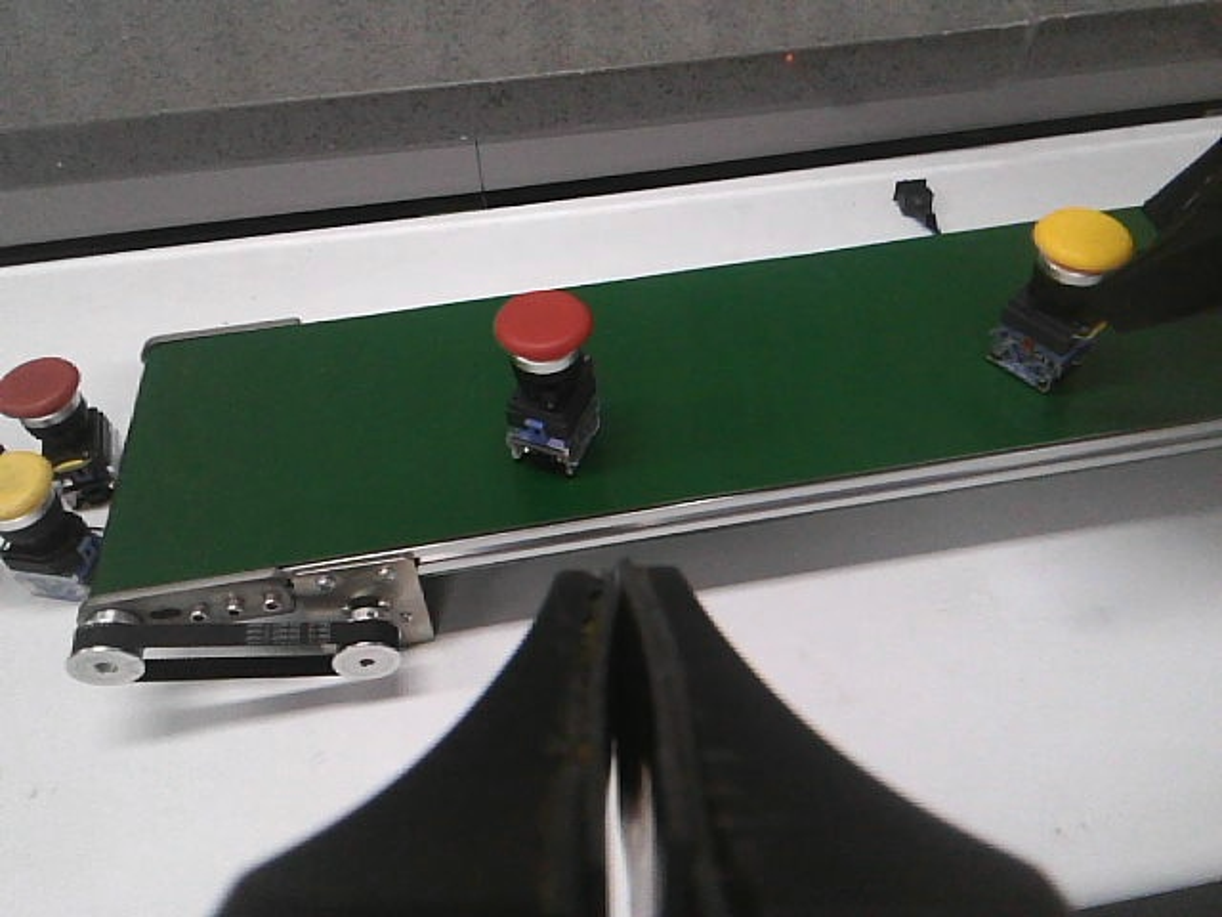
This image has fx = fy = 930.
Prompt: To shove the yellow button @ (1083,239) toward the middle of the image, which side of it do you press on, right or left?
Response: right

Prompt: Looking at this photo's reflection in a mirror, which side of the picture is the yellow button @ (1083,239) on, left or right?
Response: left

